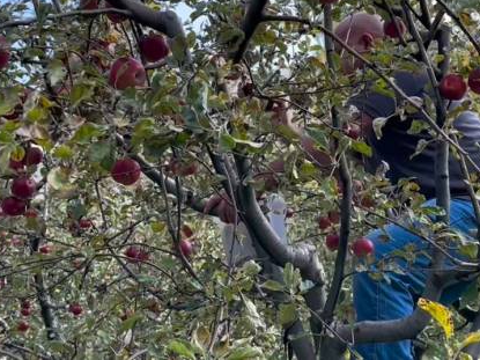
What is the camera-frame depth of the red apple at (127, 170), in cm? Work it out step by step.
Edge pixels: (110, 171), (141, 171)
Real size parallel to the image plane ≈ 6.3 cm
Size in pixels = 141 − 110 = 31 px
Focal length ≈ 680 px
Depth = focal length × real size / size in pixels = 680 × 6.3 / 31 = 138.2 cm
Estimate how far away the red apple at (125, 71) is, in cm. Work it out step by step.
Edge pixels: (108, 75), (146, 75)
Real size parallel to the image plane ≈ 7.2 cm
Size in pixels = 146 − 108 = 38 px
Depth = focal length × real size / size in pixels = 680 × 7.2 / 38 = 128.8 cm
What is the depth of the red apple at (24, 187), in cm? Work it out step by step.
Edge pixels: (10, 187), (36, 187)
Real size parallel to the image plane ≈ 5.7 cm
Size in pixels = 36 − 10 = 26 px
Depth = focal length × real size / size in pixels = 680 × 5.7 / 26 = 149.1 cm
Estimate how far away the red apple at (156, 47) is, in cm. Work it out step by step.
Edge pixels: (138, 47), (169, 47)
Real size parallel to the image plane ≈ 7.0 cm
Size in pixels = 169 − 138 = 31 px
Depth = focal length × real size / size in pixels = 680 × 7.0 / 31 = 153.5 cm
